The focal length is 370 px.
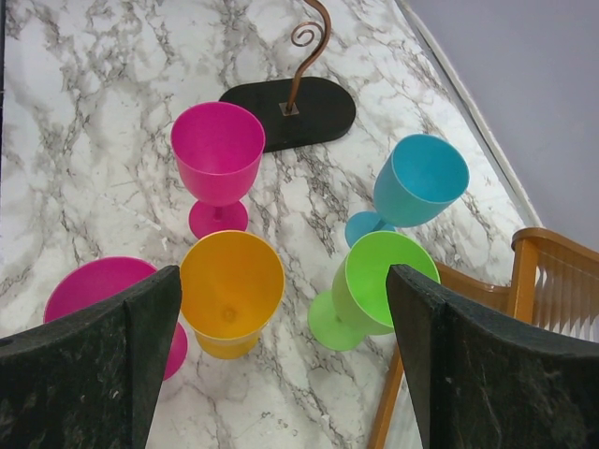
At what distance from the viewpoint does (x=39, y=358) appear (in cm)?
6.6

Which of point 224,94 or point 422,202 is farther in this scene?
point 224,94

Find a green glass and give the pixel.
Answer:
[379,290]

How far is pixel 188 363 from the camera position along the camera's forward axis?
15.59 inches

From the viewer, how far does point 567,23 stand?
0.507 meters

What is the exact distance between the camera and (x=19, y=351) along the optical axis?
0.068m

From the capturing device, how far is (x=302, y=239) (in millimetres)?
487

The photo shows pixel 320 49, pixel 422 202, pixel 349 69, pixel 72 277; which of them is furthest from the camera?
pixel 349 69

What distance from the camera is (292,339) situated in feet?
1.405

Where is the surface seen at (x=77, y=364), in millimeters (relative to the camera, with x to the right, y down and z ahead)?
(-47, 29, 77)

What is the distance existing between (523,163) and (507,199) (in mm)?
76

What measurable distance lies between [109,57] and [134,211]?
0.904 ft

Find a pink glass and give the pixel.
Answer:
(216,155)

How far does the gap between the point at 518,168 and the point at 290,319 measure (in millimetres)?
471

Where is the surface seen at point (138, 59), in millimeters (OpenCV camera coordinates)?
(-255, -260, 569)

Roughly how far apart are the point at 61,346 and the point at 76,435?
20 millimetres

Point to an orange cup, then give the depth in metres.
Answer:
(231, 281), 0.343 metres

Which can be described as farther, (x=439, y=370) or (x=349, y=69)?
(x=349, y=69)

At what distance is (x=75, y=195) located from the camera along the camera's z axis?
45.4 centimetres

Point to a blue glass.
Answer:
(419, 180)

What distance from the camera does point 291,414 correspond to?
393 mm
